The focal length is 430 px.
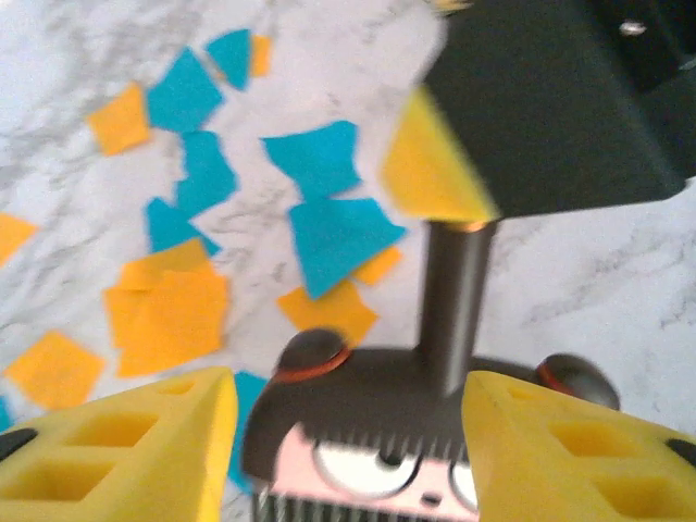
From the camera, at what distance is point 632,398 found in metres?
0.240

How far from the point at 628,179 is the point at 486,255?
52mm

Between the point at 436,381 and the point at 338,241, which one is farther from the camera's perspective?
the point at 338,241

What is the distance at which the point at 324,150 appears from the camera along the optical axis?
0.320 meters

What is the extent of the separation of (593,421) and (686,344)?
0.245 meters

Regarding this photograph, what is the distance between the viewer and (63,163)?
33.0 centimetres

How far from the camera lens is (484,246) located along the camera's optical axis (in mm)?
127

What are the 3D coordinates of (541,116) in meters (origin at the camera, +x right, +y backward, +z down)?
(0.039, -0.084, -0.028)

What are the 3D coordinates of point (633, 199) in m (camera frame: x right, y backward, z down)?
(0.056, -0.083, -0.012)

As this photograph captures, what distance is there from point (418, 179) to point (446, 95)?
0.024 metres

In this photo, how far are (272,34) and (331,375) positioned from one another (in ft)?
1.100

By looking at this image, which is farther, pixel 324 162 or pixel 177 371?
pixel 324 162

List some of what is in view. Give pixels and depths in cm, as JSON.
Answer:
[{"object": "brush handle", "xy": [455, 294], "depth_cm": 13.2}]

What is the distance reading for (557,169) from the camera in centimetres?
8.6

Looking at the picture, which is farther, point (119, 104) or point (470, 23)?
point (119, 104)

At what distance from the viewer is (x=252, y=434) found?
165 mm

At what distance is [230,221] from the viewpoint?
301mm

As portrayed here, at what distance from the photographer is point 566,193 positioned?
0.087 metres
